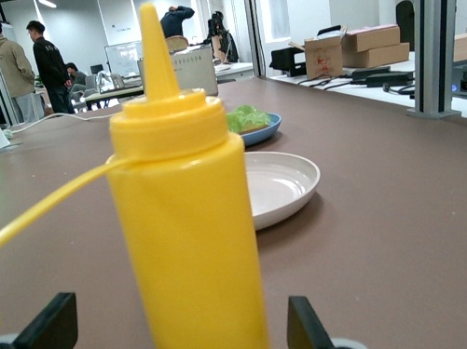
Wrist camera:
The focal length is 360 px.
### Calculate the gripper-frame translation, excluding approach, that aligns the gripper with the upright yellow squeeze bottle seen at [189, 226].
I'd say 0.4 cm right and 4.9 cm up.

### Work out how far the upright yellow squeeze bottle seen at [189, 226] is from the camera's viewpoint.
Close to 11.0 cm.

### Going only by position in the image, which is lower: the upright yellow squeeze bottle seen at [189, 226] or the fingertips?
The fingertips are lower in the image.

